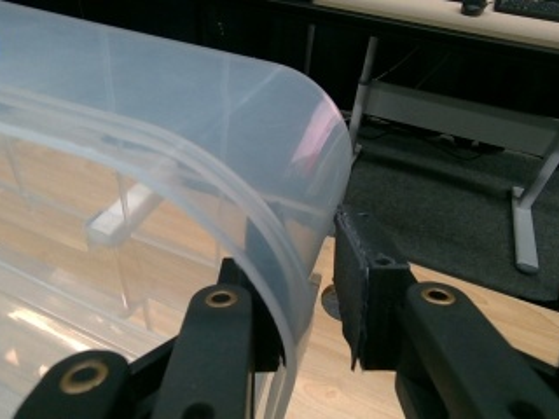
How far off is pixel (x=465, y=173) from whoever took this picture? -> Its depth is about 178 centimetres.
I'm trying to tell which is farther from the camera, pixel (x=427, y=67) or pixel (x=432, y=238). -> Looks like pixel (x=427, y=67).
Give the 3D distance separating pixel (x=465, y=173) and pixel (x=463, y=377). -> Roughly 193 centimetres in a straight line.
